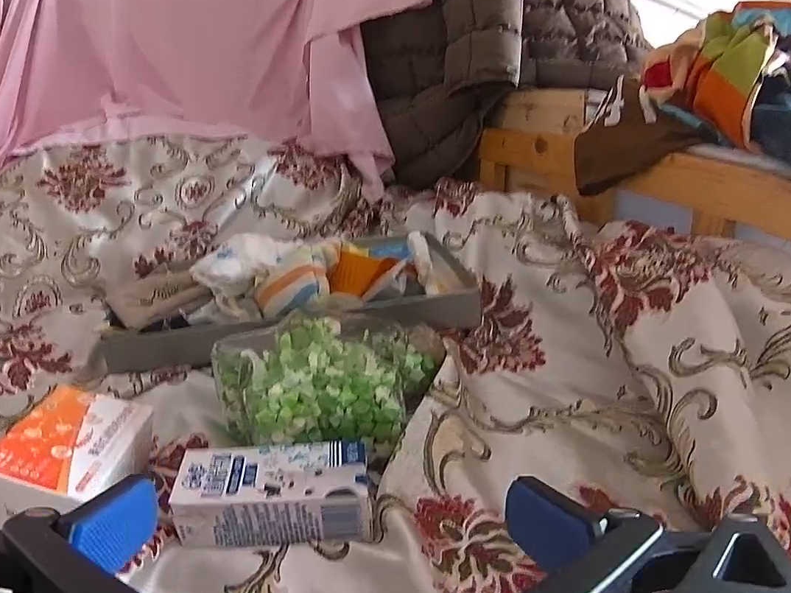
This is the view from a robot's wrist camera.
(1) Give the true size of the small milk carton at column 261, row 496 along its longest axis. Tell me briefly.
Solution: That's around 11.1 centimeters.
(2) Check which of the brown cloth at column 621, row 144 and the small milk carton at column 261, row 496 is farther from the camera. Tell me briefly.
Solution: It would be the brown cloth.
